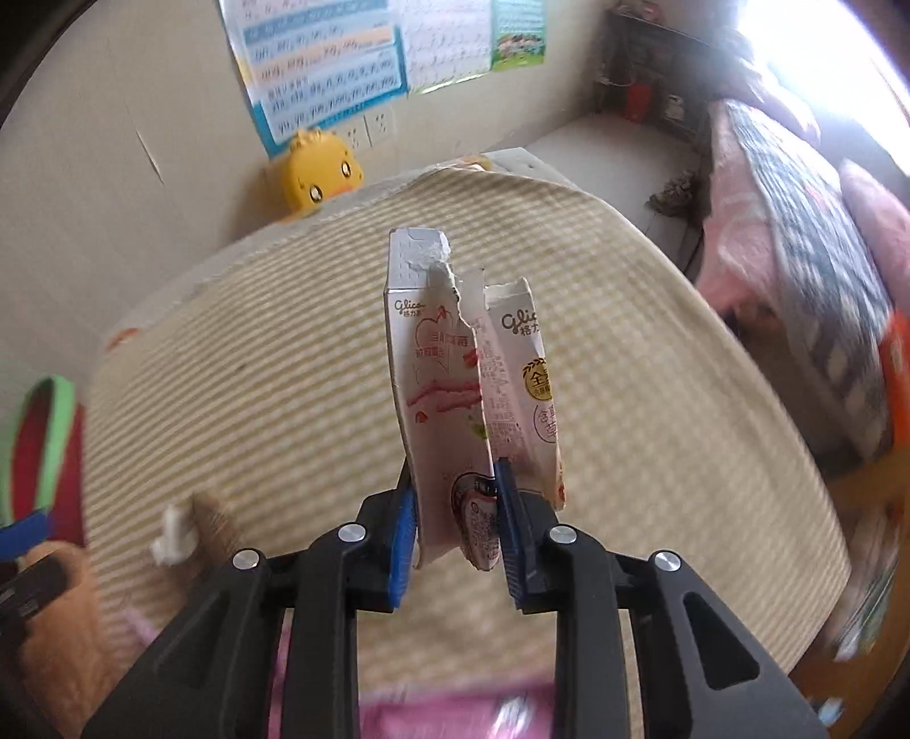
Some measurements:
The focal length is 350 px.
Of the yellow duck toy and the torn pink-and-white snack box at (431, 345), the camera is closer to the torn pink-and-white snack box.
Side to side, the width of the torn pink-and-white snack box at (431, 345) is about 2.4 cm.
